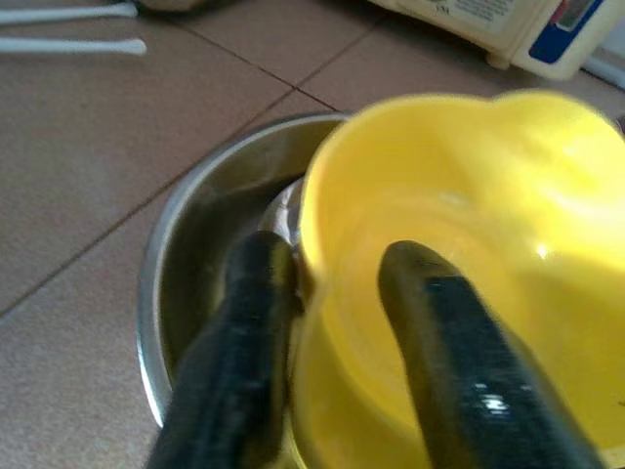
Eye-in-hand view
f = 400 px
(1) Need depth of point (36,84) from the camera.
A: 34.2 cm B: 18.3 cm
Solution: B
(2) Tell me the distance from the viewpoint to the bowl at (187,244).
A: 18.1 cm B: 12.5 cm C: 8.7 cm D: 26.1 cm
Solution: B
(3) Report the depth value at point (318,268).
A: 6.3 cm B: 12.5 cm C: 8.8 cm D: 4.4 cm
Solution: C
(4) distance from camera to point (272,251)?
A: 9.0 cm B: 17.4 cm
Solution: A
